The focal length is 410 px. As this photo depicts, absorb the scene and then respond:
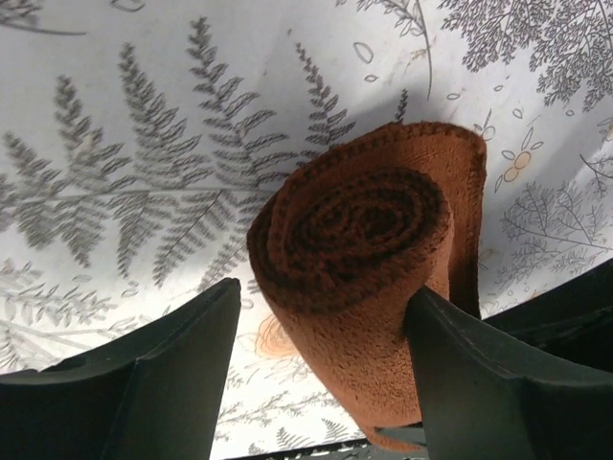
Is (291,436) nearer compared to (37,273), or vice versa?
(37,273)

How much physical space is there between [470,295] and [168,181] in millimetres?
149

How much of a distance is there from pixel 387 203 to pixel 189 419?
8.5cm

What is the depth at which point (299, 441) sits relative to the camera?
0.275m

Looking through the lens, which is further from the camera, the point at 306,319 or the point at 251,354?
the point at 251,354

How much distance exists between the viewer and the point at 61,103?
4.30 inches

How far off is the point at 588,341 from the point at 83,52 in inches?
8.29

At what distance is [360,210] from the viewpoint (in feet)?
0.447

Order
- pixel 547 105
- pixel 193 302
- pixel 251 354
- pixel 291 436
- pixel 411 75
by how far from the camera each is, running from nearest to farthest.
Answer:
1. pixel 193 302
2. pixel 411 75
3. pixel 547 105
4. pixel 251 354
5. pixel 291 436

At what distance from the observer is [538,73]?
0.526 feet

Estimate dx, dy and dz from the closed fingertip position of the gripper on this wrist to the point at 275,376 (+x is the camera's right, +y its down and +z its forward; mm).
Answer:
(-21, 57, 70)

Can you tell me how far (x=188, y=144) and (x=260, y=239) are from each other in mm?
37

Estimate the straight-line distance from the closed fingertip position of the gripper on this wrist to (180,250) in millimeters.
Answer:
52

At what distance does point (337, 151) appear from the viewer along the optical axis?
14.2cm

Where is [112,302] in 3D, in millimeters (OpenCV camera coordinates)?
(-70, 26, 153)

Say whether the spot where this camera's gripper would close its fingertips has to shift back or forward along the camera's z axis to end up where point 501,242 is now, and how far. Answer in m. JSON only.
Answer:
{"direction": "forward", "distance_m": 0.074}

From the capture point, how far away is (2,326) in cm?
14.2

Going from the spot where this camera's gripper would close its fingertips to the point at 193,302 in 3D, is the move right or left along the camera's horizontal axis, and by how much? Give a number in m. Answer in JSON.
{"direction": "left", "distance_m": 0.037}

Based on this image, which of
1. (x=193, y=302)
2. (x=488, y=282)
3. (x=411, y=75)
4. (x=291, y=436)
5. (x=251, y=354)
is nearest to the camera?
(x=193, y=302)

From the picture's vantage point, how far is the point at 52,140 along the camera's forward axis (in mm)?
114

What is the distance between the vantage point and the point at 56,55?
103 mm

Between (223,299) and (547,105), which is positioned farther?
(547,105)

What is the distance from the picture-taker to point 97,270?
143mm

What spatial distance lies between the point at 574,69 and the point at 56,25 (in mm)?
185

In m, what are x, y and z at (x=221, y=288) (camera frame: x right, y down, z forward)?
(-0.027, 0.019, 0.133)

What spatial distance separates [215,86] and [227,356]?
8.3cm

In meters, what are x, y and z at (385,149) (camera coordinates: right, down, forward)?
(0.028, -0.028, 0.142)
